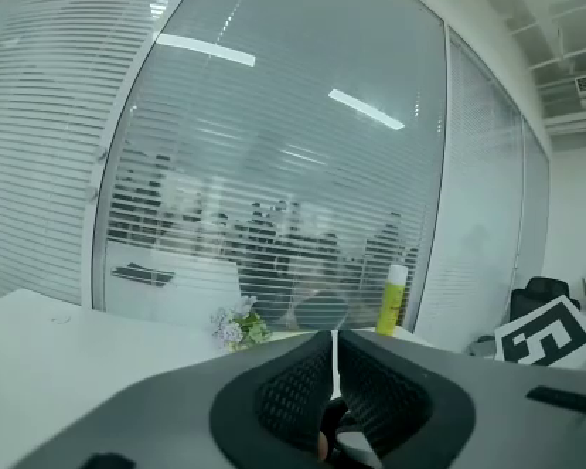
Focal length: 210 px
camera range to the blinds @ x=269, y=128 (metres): 0.543
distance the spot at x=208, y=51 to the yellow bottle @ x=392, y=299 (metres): 0.870
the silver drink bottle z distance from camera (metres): Not in frame.
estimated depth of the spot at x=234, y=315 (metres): 0.466
